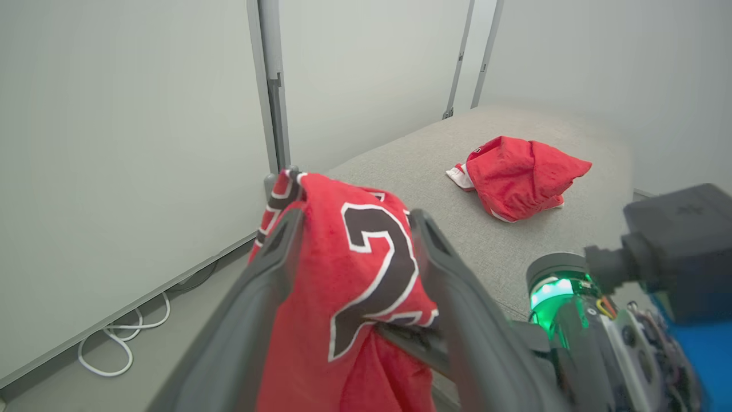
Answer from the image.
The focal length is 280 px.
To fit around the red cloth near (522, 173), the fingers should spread 15.7cm.
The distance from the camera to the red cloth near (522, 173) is 41.2cm.
